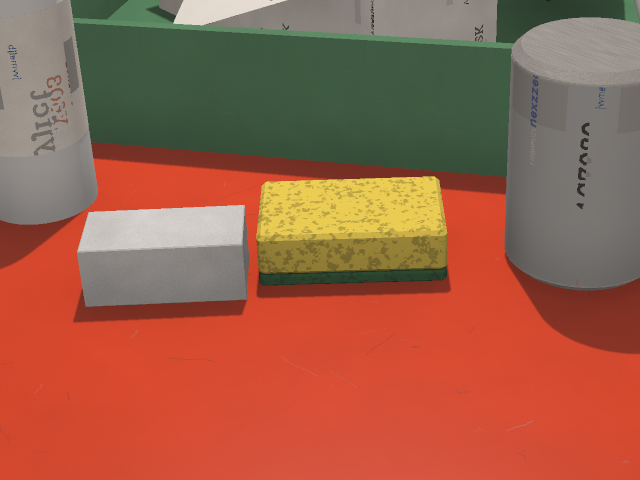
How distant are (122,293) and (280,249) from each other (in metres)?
0.08

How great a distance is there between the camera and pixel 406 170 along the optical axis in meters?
0.70

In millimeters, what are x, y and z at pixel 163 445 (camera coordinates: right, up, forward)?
(-63, -82, 507)

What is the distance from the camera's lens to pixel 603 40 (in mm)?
567

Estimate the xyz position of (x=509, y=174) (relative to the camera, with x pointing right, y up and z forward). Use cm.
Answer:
(8.9, 3.1, 59.3)

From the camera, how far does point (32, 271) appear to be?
627 mm

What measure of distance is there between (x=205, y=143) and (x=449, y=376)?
0.26m

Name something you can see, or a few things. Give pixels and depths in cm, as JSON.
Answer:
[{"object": "can", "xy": [575, 154], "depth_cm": 55.4}, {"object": "sponge", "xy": [351, 231], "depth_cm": 59.4}]

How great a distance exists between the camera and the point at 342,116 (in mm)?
701

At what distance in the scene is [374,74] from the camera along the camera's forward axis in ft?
2.24

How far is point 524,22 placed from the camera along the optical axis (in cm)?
88.6

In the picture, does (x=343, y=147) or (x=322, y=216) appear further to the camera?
(x=343, y=147)

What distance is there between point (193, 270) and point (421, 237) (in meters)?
0.11

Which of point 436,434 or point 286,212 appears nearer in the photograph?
point 436,434

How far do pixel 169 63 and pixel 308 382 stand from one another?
0.25m

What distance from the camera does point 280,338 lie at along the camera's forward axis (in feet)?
1.86

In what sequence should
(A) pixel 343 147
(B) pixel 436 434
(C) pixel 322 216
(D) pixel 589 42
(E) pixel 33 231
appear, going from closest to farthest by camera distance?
1. (B) pixel 436 434
2. (D) pixel 589 42
3. (C) pixel 322 216
4. (E) pixel 33 231
5. (A) pixel 343 147

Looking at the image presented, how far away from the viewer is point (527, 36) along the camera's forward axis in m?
0.57
